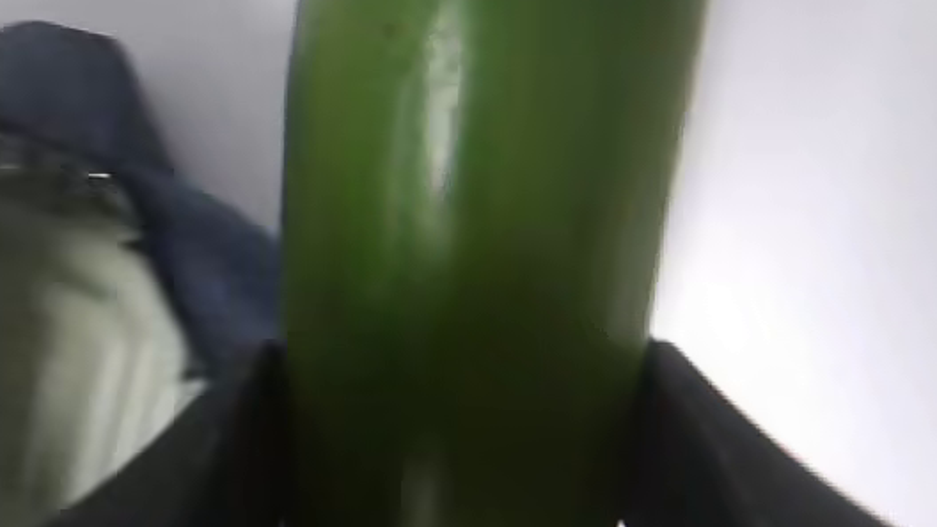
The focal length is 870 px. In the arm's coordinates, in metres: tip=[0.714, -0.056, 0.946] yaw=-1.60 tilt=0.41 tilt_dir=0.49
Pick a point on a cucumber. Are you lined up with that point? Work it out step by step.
Cucumber: pixel (485, 235)
Going straight down, the gripper lands at: (454, 404)
Offset right in the picture ≈ 0.008 m
Offset up in the picture ≈ 0.026 m
Picture right, in the arm's axes = (cos(yaw), sin(yaw)) = (cos(-1.60), sin(-1.60)) = (-0.029, -1.000)
Picture up, in the arm's axes = (-sin(yaw), cos(yaw)) = (1.000, -0.029)
Move = offset right × picture right + offset up × picture up = 0.008 × (-0.029, -1.000) + 0.026 × (1.000, -0.029) = (0.026, -0.009) m
Target = tip + move = (0.714, -0.056) + (0.026, -0.009) = (0.740, -0.065) m
Length of the move = √(0.026² + (-0.009)²) = 0.028 m
Lined up (within 0.02 m)? 0.028 ≥ 0.02, so no
